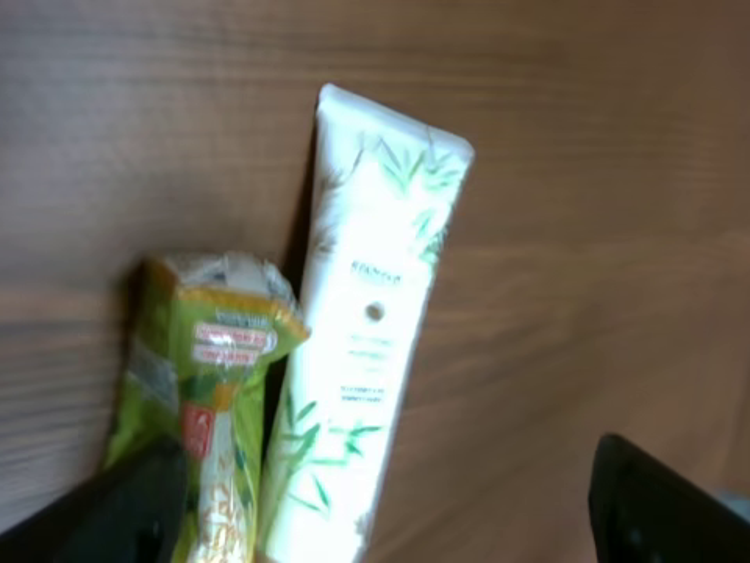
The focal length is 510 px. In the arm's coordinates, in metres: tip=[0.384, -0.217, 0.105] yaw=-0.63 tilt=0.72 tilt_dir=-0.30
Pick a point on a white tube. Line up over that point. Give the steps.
White tube: pixel (394, 163)
Where the gripper would land: (220, 352)
Gap right in the picture ≈ 0.089 m
Gap up in the picture ≈ 0.053 m
Picture right, in the arm's axes = (cos(yaw), sin(yaw)) = (cos(-0.63), sin(-0.63)) = (0.808, -0.589)
Picture up, in the arm's axes = (-sin(yaw), cos(yaw)) = (0.589, 0.808)
Move = gap right · picture right + gap up · picture up = 0.089 · (0.808, -0.589) + 0.053 · (0.589, 0.808) = (0.103, -0.010) m
Goal = tip + move = (0.384, -0.217) + (0.103, -0.010) = (0.487, -0.227) m
Length of the move = √(0.103² + (-0.010)²) = 0.103 m
Lined up before the move (within 0.02 m)? 0.103 ≥ 0.02, so no
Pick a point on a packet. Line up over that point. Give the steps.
Packet: pixel (219, 319)
Where the gripper would land: (220, 352)
Gap right in the picture ≈ 0.001 m
Gap up in the picture ≈ 0.008 m
Picture right, in the arm's axes = (cos(yaw), sin(yaw)) = (cos(-0.63), sin(-0.63)) = (0.808, -0.589)
Picture up, in the arm's axes = (-sin(yaw), cos(yaw)) = (0.589, 0.808)
Move = gap right · picture right + gap up · picture up = 0.001 · (0.808, -0.589) + 0.008 · (0.589, 0.808) = (0.006, 0.006) m
Goal = tip + move = (0.384, -0.217) + (0.006, 0.006) = (0.390, -0.211) m
Length of the move = √(0.006² + 0.006²) = 0.008 m
Lined up before the move (within 0.02 m)? 0.008 < 0.02, so yes
